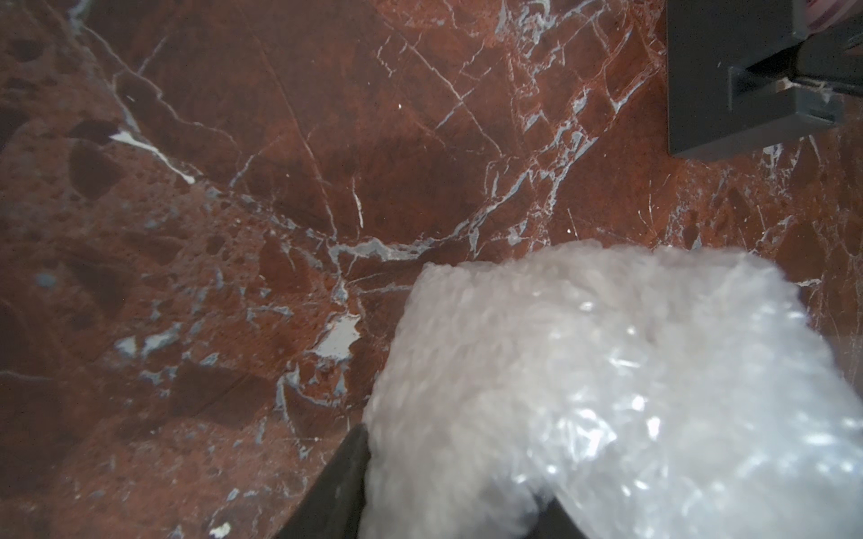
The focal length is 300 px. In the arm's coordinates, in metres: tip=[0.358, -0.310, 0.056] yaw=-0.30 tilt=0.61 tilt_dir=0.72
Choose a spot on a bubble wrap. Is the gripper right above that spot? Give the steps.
Bubble wrap: pixel (687, 425)
Spot straight below the gripper: (396, 391)
Gap right in the picture ≈ 0.033 m
Gap up in the picture ≈ 0.021 m, ignoring height (the point only appears below the landing spot because of the viewpoint)
Picture right, in the arm's axes = (cos(yaw), sin(yaw)) = (cos(-0.30), sin(-0.30)) = (0.955, -0.296)
Picture up, in the arm's axes = (-sin(yaw), cos(yaw)) = (0.296, 0.955)
Move = gap right · picture right + gap up · picture up = 0.033 · (0.955, -0.296) + 0.021 · (0.296, 0.955) = (0.038, 0.010) m
Target = tip + move = (0.358, -0.310) + (0.038, 0.010) = (0.396, -0.300) m
Length of the move = √(0.038² + 0.010²) = 0.039 m
Lined up (within 0.02 m)? 0.039 ≥ 0.02, so no
